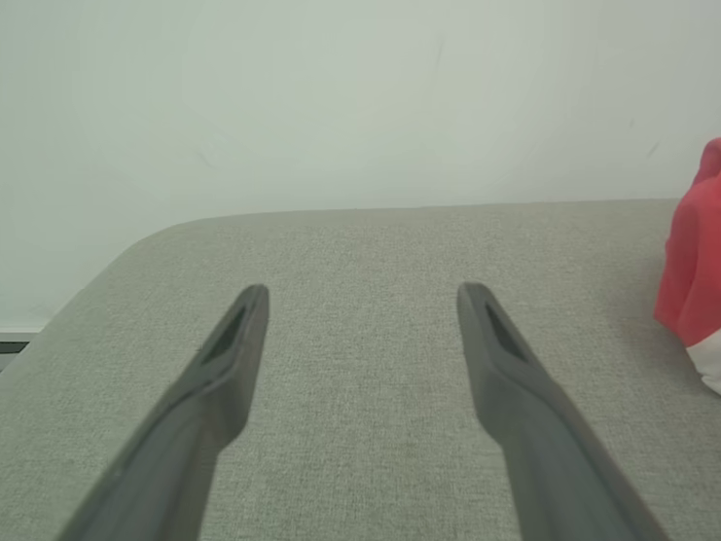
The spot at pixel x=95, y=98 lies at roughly sixty-three centimetres from the camera.
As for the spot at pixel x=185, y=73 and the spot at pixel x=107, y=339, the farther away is the spot at pixel x=185, y=73.
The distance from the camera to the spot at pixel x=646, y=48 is fifty-four centimetres.
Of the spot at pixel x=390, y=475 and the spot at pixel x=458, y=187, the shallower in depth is the spot at pixel x=390, y=475.
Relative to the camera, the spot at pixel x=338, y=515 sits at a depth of twenty-two centimetres.
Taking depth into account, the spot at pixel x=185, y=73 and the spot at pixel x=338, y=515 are fifty-seven centimetres apart.
